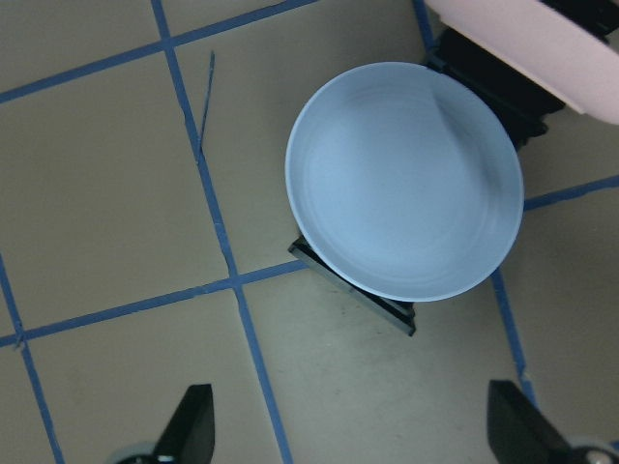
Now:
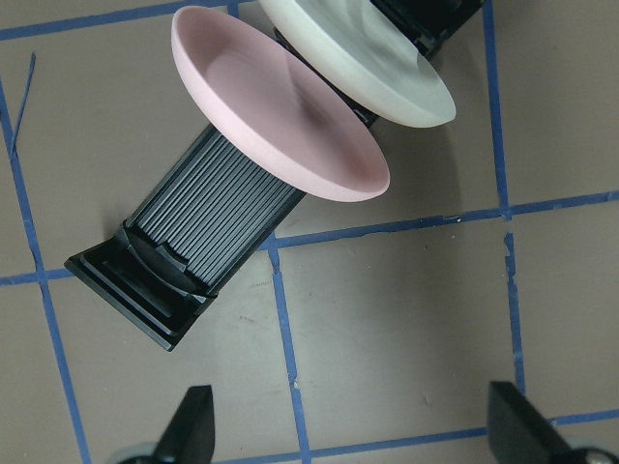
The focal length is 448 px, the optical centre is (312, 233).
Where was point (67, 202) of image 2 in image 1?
[257, 199]
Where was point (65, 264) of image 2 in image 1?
[290, 249]
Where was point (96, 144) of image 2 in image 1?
[283, 135]
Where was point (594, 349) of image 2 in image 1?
out of view
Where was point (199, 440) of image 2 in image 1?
on the gripper
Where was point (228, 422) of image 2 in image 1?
[451, 426]
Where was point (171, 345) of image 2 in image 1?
[412, 329]
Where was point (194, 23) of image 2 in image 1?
out of view
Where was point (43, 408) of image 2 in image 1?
[244, 428]
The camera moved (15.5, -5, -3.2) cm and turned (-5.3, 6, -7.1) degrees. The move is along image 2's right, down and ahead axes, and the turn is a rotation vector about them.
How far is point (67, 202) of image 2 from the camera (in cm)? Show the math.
Match in image 1: (257, 199)
Lens distortion: small
Corrected for the turn = (257, 199) rotated by (5.3, -6, 7.1) degrees = (215, 146)
Shift in x = 215 - 67 = 148 px
Pixels from centre = 215 - 312 = -97 px
Depth = (focal length * move right - pixels from centre * move ahead) / shift = (448 * 15.5 - (-97) * (-3.2)) / 148 = (6944 - 310.4) / 148 = 6633.6 / 148 = 44.8 cm
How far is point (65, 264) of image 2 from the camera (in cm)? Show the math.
Match in image 1: (290, 249)
Lens distortion: small
Corrected for the turn = (290, 249) rotated by (5.3, -6, 7.1) degrees = (243, 202)
Shift in x = 243 - 65 = 178 px
Pixels from centre = 243 - 312 = -69 px
Depth = (focal length * move right - pixels from centre * move ahead) / shift = (448 * 15.5 - (-69) * (-3.2)) / 178 = (6944 - 220.8) / 178 = 6723.2 / 178 = 37.8 cm
